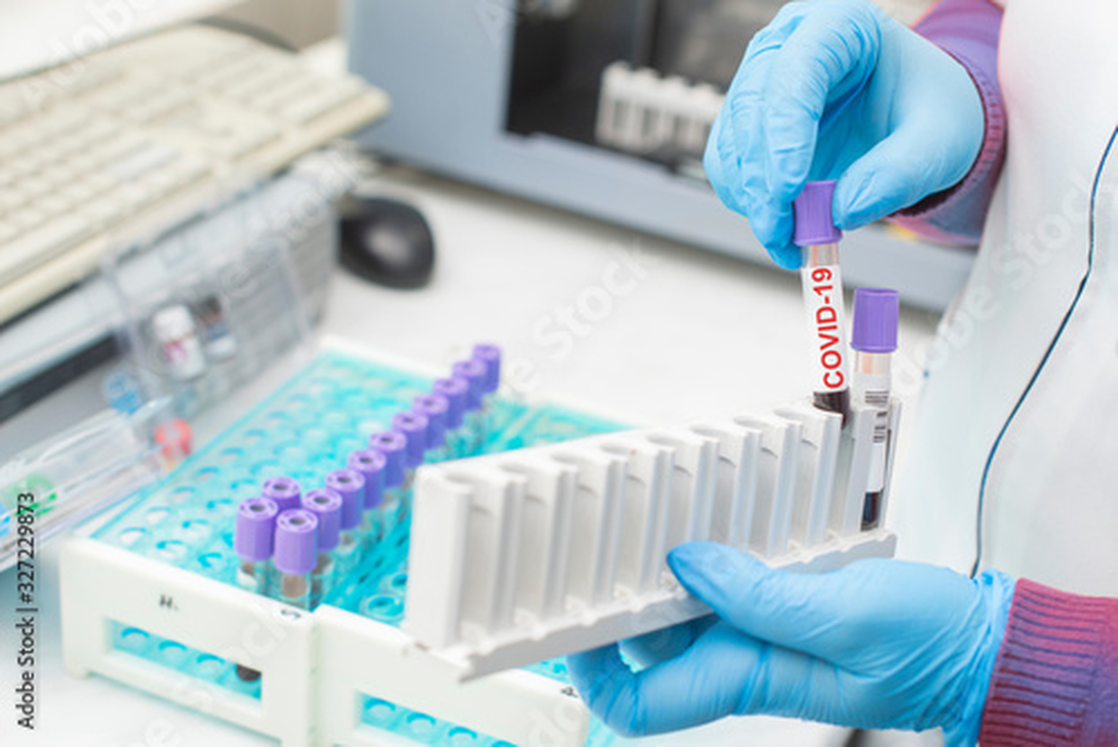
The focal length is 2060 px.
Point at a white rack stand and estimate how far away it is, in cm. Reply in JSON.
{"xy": [620, 528], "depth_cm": 72.0}
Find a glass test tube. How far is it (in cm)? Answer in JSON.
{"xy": [823, 296], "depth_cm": 76.0}
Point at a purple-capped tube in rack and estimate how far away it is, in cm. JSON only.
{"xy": [875, 383], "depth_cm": 77.5}
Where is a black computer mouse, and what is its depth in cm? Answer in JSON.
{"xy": [387, 242], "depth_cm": 114.9}
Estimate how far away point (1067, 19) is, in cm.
86.3
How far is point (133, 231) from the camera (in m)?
0.986
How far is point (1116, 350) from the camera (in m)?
0.828
